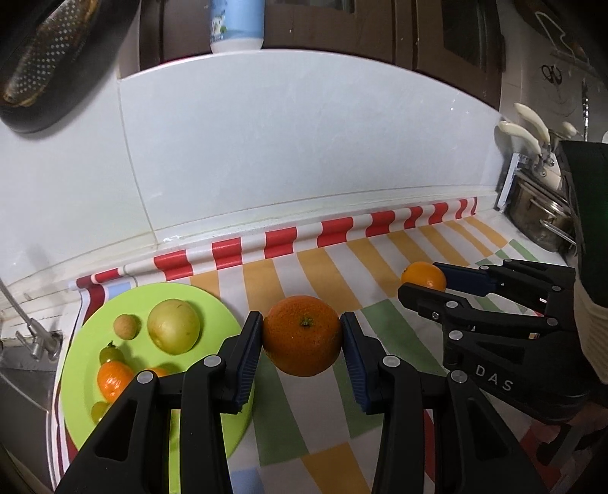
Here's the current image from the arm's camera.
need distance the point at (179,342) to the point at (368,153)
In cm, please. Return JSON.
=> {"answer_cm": 30.2}
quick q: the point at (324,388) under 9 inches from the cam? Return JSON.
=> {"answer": true}
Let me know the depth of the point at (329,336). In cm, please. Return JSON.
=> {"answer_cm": 10.0}
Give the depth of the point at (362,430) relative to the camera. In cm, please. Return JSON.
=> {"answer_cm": 13.9}
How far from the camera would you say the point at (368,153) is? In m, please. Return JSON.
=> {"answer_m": 0.276}
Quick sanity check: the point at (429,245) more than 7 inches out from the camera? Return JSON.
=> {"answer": true}
